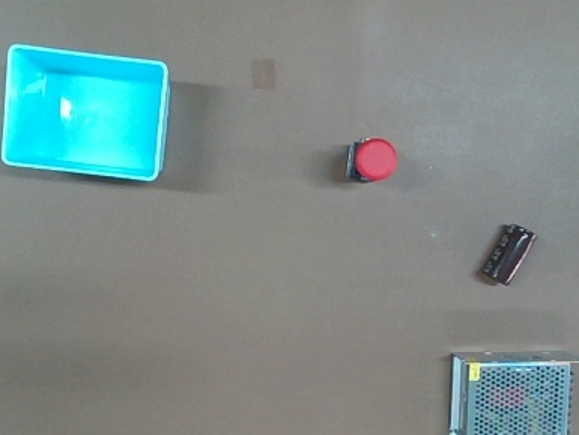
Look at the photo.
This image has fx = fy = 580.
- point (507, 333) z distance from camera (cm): 64.6
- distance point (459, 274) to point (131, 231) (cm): 35.5
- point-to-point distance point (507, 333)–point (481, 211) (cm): 13.9
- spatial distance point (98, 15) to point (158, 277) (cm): 27.4
